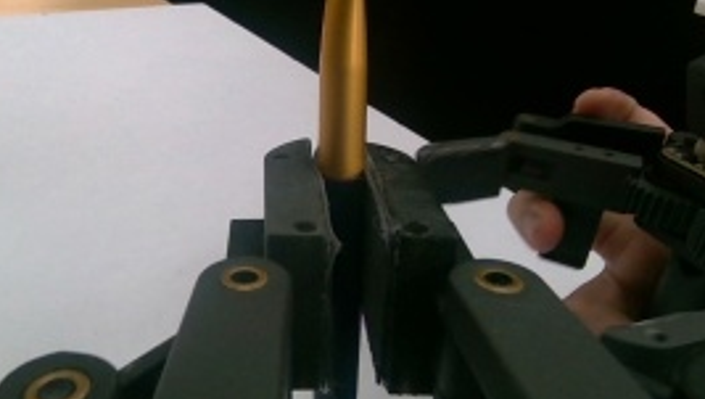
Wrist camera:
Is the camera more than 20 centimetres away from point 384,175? No.
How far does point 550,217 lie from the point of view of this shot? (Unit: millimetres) I'd say 231 millimetres.
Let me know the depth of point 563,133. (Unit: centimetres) Depth: 22 centimetres.
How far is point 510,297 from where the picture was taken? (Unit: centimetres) Roughly 7 centimetres.
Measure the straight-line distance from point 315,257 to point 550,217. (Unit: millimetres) It comes to 171 millimetres.
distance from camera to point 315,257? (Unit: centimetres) About 8 centimetres.
